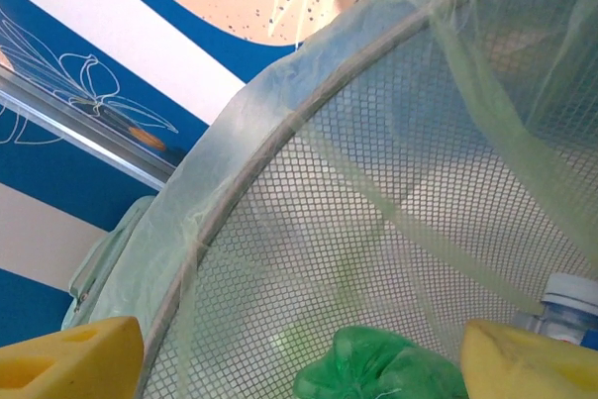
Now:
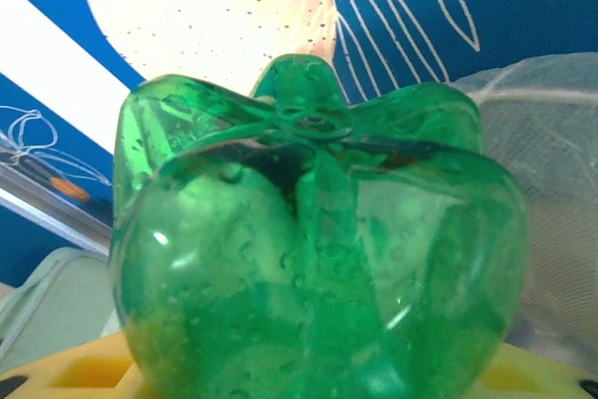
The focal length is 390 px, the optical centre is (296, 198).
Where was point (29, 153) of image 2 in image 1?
[104, 103]
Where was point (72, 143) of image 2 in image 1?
[137, 91]
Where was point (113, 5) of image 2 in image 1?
out of view
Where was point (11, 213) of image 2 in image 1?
[102, 163]
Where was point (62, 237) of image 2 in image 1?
[149, 185]
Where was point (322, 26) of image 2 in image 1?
out of view
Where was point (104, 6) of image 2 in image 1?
out of view
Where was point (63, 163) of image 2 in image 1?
[133, 111]
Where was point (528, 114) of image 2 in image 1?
out of view
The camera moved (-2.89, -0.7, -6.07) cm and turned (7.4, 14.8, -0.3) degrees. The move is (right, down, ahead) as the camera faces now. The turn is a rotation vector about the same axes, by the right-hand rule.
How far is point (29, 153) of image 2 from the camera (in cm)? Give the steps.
Match in image 1: (104, 103)
Lens distortion: small
With the camera's turn undone = (104, 103) rotated by (-7.4, -14.8, 0.3) degrees = (-35, 141)
Shift in x = -35 − 29 = -64 px
Pixels from centre = -35 − 296 = -331 px
Depth = (focal length × move right − pixels from centre × move ahead) / shift = (390 × (-2.89) − (-331) × (-6.07)) / (-64) = (-1127.1 − 2009.17) / (-64) = -3136.27 / (-64) = 49.0 cm
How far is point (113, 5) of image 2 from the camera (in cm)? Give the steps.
Match in image 1: out of view, so can't triangulate
Depth ≈ 25.1 cm
